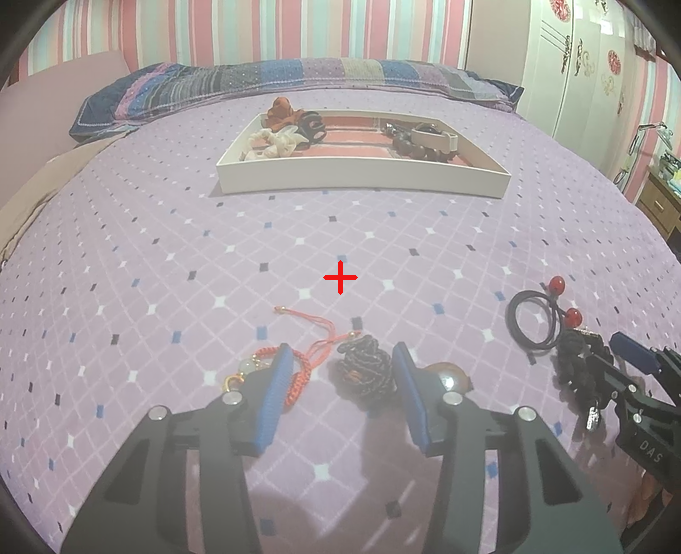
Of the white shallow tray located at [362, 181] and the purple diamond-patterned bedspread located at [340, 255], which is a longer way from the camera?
The white shallow tray is the farther one.

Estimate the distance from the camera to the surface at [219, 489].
0.040 metres from the camera.

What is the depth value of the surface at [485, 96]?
Depth: 0.914 metres.

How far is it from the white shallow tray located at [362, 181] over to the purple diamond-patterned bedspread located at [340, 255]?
They're about 0.106 metres apart.

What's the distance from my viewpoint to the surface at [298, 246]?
Maybe 0.186 metres.

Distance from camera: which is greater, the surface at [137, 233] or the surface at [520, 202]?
Looks like the surface at [520, 202].

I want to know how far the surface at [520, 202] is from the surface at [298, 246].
Close to 0.283 metres.

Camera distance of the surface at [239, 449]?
Maybe 0.060 metres.

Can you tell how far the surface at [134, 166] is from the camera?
That's 0.335 metres.

